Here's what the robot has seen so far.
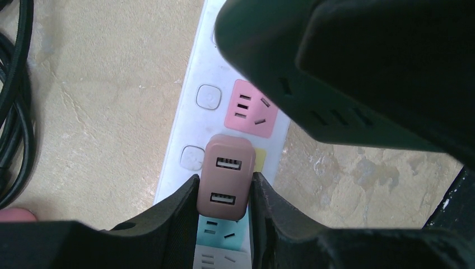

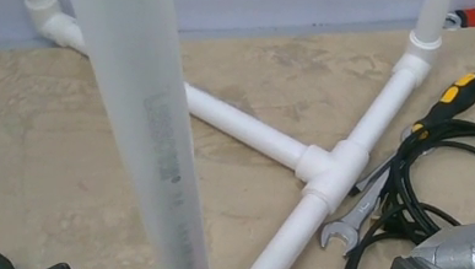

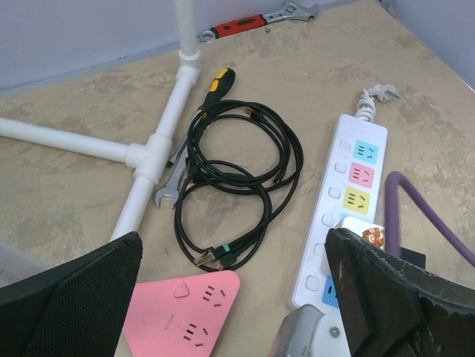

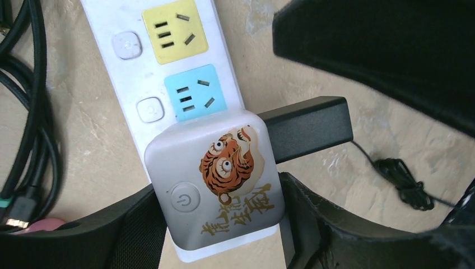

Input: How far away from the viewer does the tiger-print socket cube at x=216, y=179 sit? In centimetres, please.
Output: about 10cm
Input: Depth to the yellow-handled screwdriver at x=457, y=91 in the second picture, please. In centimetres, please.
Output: about 52cm
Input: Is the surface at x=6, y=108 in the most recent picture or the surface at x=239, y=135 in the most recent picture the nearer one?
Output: the surface at x=239, y=135 in the most recent picture
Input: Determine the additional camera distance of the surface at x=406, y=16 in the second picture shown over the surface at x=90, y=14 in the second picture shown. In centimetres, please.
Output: about 51cm
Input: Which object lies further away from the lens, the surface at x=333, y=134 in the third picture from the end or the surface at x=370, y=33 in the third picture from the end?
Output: the surface at x=370, y=33 in the third picture from the end
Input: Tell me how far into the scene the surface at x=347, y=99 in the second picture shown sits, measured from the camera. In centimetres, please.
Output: about 55cm
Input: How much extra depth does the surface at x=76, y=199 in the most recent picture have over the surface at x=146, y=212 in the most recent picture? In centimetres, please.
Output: about 10cm
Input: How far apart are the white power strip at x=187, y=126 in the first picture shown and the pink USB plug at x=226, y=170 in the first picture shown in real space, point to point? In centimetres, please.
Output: about 5cm
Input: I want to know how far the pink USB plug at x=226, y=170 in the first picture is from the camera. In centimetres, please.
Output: about 12cm
